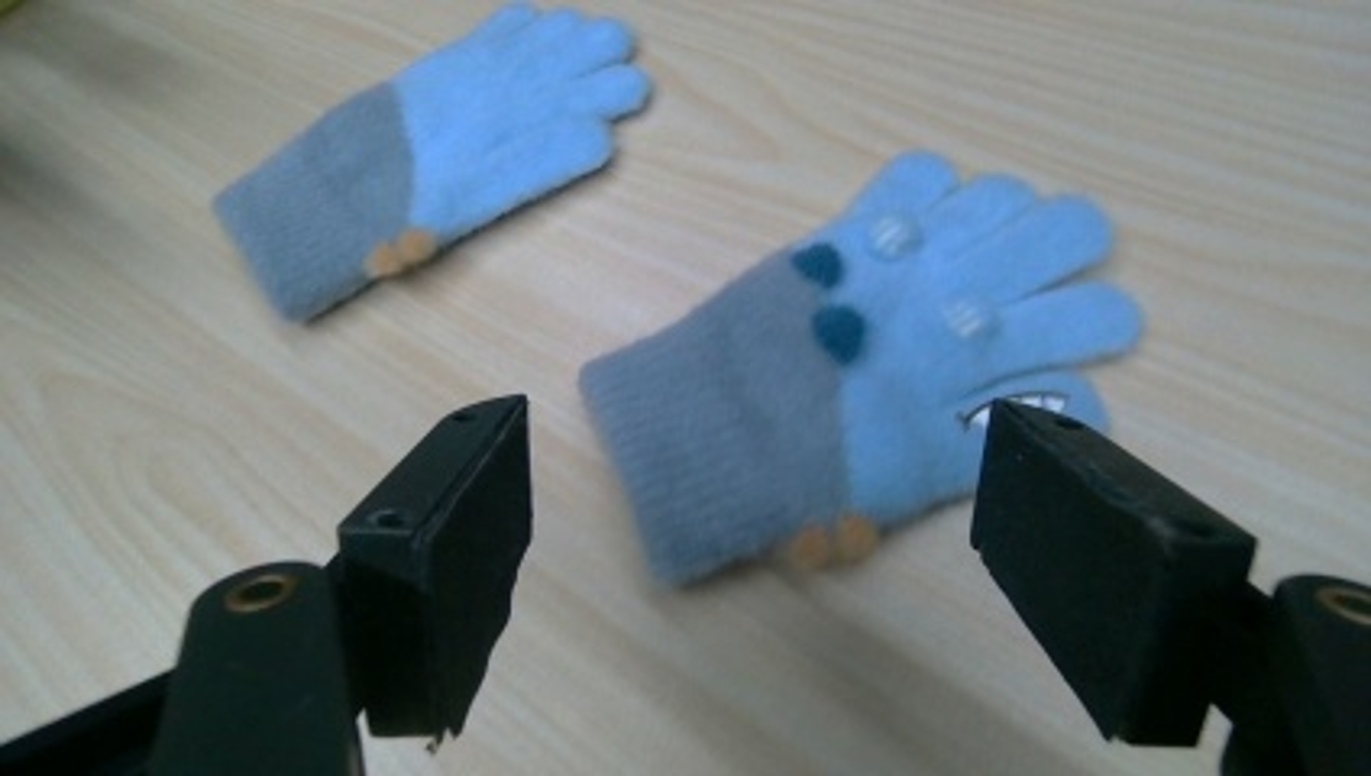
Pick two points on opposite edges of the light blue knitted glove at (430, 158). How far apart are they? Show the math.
Actual size: about 13.3 cm
Edges: (253, 263), (632, 40)
Apparent size = sqrt((632 - 253)^2 + (263 - 40)^2) = 440 px
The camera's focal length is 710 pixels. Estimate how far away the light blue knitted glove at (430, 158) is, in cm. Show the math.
Distance = focal length * actual size / apparent size = 710 * 13.3 / 440 = 21.5 cm
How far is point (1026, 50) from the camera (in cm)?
20.9
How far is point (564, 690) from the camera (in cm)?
14.7
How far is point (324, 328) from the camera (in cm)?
19.9
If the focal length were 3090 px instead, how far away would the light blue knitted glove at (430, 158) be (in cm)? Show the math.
Distance = focal length * actual size / apparent size = 3090 * 13.3 / 440 = 93.4 cm
